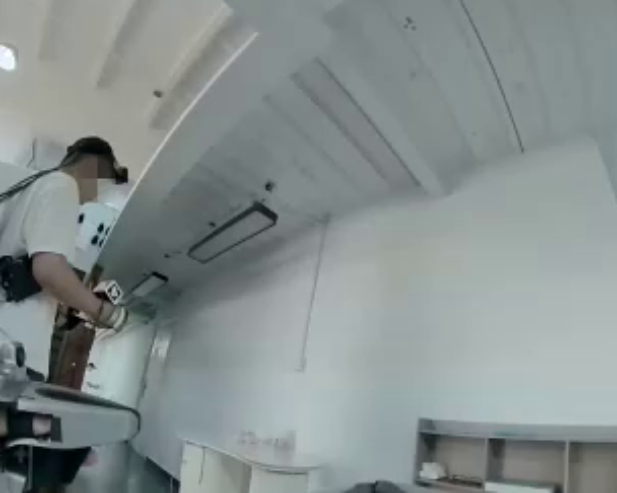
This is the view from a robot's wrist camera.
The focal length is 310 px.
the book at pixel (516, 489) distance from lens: 0.65m.
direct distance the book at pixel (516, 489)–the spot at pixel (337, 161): 2.07m.
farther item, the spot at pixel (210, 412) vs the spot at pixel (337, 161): The spot at pixel (210, 412).
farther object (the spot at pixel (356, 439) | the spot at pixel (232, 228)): The spot at pixel (232, 228).
